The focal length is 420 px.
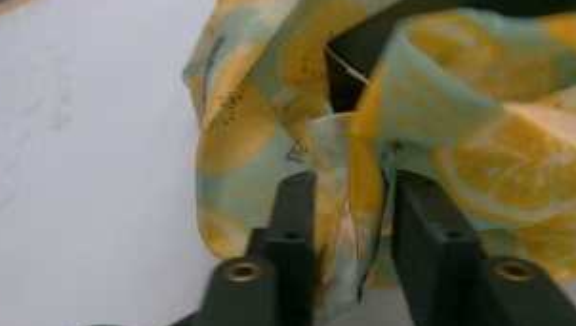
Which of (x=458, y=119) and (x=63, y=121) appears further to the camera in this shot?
(x=63, y=121)

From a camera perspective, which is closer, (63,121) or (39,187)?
(39,187)

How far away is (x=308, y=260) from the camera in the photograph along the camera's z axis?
76mm

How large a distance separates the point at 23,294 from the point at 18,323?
1.3 centimetres

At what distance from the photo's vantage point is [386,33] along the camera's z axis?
0.512 feet

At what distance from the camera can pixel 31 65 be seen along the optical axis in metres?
0.30

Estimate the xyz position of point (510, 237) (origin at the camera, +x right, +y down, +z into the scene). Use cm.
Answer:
(5.9, 2.0, 10.4)

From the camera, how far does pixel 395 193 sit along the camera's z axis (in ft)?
0.31

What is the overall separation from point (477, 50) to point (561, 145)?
3.0cm

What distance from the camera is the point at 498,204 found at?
0.09 metres

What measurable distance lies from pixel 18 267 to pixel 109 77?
0.425 ft

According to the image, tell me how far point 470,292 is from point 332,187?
47 millimetres

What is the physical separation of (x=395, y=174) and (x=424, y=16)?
0.296 feet

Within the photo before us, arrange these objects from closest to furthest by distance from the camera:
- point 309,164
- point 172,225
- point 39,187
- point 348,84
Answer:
point 309,164, point 348,84, point 172,225, point 39,187

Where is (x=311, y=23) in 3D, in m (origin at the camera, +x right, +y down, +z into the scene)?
(0.009, -0.052, 0.157)

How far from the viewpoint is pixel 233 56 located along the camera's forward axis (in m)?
0.14

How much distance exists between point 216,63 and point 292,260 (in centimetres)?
8.2

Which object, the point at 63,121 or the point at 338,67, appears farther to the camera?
the point at 63,121

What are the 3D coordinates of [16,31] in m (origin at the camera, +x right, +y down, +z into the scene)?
(-0.208, -0.101, 0.335)

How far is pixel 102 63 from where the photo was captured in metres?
0.28

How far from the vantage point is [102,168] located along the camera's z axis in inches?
8.62

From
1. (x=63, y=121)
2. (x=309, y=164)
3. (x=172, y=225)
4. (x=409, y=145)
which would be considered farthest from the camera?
(x=63, y=121)

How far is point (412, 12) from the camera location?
16.0 cm
